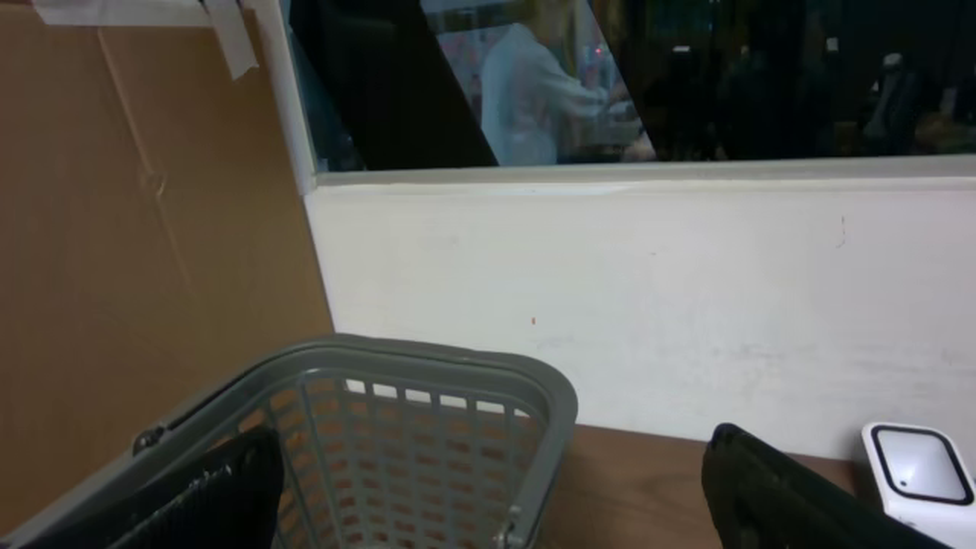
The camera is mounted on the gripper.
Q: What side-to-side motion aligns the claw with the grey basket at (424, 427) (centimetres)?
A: Left: 5.9 cm.
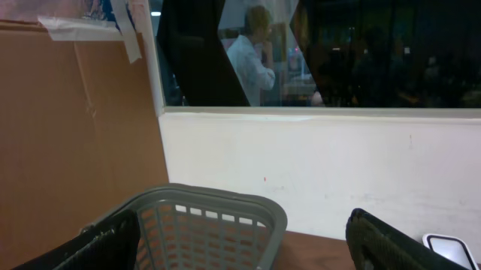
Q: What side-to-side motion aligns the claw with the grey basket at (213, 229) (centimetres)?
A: Left: 5.5 cm.
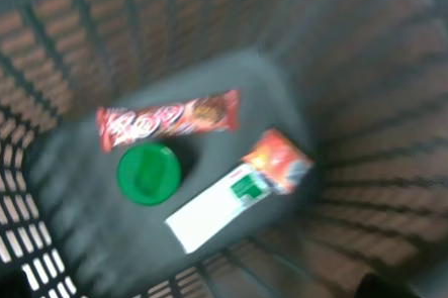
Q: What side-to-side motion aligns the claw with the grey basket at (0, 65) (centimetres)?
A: Left: 15.1 cm.
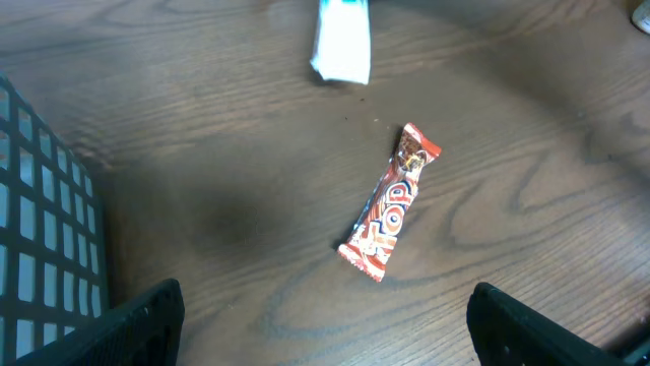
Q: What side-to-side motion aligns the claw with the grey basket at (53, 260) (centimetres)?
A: Left: 17.5 cm.
